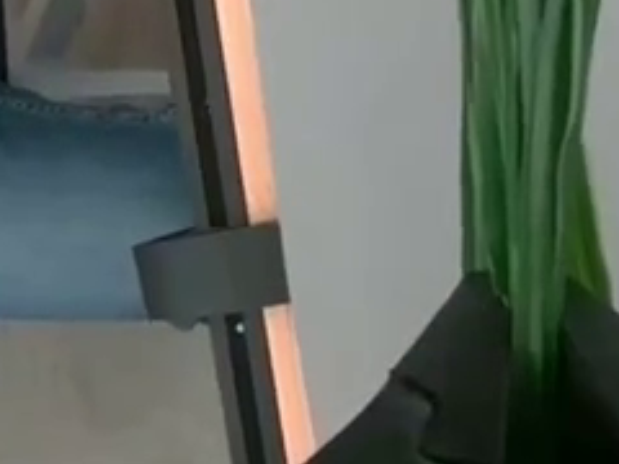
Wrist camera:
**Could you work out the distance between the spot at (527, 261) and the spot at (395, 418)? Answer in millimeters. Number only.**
37

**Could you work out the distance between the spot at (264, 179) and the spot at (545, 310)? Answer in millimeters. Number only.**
175

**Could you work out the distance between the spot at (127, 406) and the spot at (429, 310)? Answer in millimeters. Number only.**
1162

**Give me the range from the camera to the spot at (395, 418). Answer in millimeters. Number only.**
67

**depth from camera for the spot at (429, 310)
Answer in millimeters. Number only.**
241

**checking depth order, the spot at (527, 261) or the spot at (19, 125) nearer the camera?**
spot at (527, 261)

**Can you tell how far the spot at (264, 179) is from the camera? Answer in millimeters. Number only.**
257

